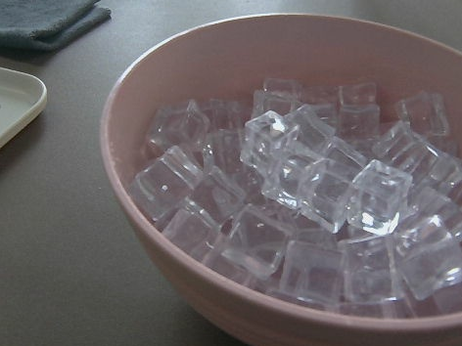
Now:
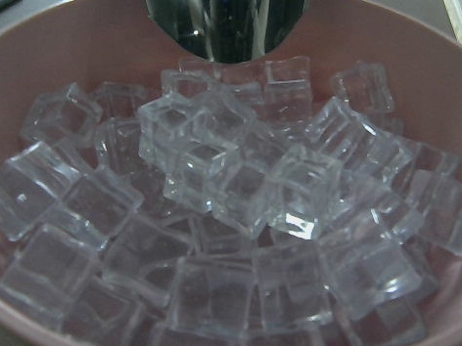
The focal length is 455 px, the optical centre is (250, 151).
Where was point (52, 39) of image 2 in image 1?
[174, 60]
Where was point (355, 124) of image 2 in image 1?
[419, 145]
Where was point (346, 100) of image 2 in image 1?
[407, 122]
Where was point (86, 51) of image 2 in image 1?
[195, 70]
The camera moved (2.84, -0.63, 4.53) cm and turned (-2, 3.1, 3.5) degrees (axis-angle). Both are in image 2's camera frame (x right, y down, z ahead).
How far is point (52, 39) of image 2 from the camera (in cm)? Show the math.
Match in image 1: (174, 60)
Lens distortion: small
With the camera's turn undone = (174, 60) rotated by (2, -3.1, -3.5) degrees = (142, 48)
Parallax in x = 142 - 52 = 90 px
Pixels from centre = 142 - 250 = -108 px
Depth = (focal length × move right - pixels from centre × move ahead) / parallax = (455 × 2.84 - (-108) × 4.53) / 90 = (1292.2 - (-489.24)) / 90 = 1781.44 / 90 = 19.8 cm
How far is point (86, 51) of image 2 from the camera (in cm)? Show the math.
Match in image 1: (195, 70)
Lens distortion: small
With the camera's turn undone = (195, 70) rotated by (2, -3.1, -3.5) degrees = (164, 57)
Parallax in x = 164 - 86 = 78 px
Pixels from centre = 164 - 250 = -86 px
Depth = (focal length × move right - pixels from centre × move ahead) / parallax = (455 × 2.84 - (-86) × 4.53) / 78 = (1292.2 - (-389.58)) / 78 = 1681.78 / 78 = 21.6 cm
